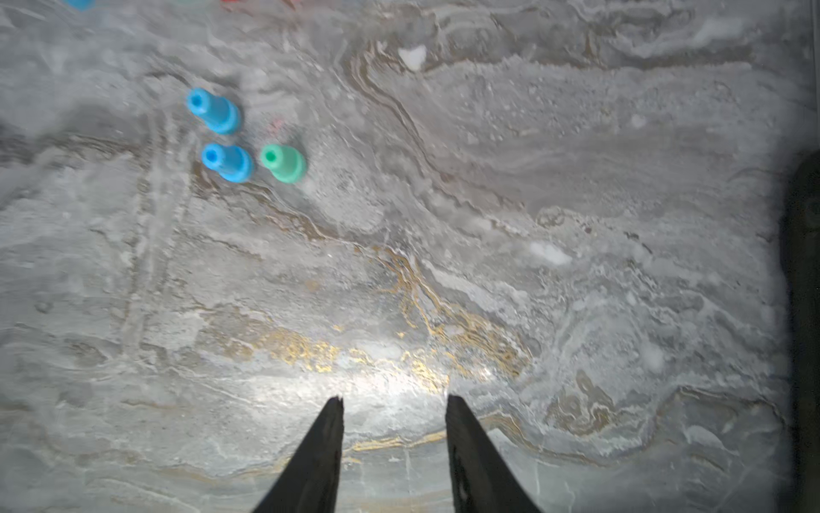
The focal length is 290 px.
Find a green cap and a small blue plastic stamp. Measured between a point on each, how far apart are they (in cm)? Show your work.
Green cap: at (283, 159), depth ≈ 20.1 cm
Small blue plastic stamp: at (218, 111), depth ≈ 20.9 cm
Offset in the image plane ≈ 6.1 cm
Depth offset = 20.9 - 20.1 = 0.8 cm
Distance = sqrt(offset in the image plane^2 + depth offset^2) = sqrt(6.1^2 + 0.8^2) = 6.2 cm
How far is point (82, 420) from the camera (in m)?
0.253
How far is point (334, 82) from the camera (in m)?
0.230
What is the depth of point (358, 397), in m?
0.241
